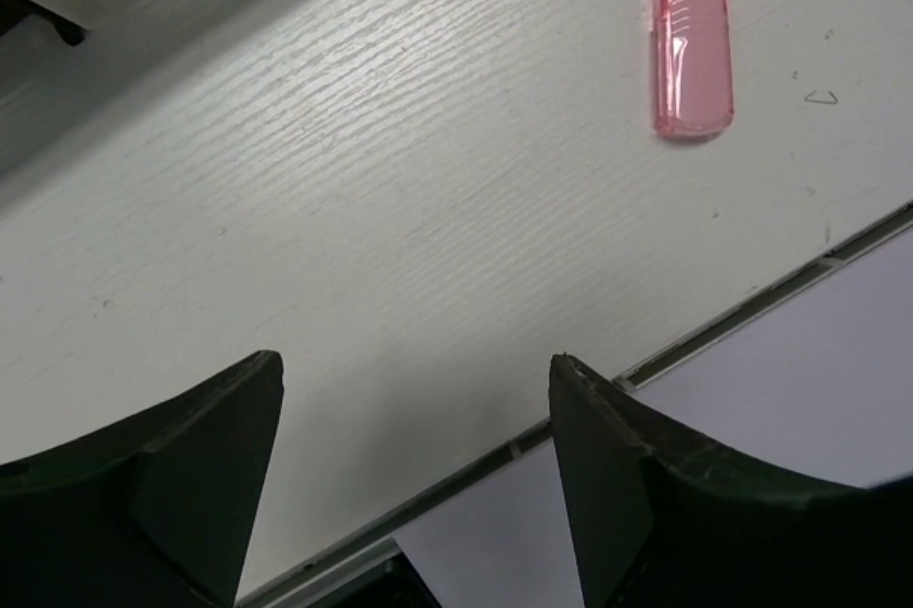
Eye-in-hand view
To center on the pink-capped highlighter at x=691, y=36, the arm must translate right.
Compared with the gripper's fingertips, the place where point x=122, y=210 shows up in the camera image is higher.
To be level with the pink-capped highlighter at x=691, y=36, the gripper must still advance 0.125 meters.
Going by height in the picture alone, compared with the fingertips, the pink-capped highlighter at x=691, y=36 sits higher.
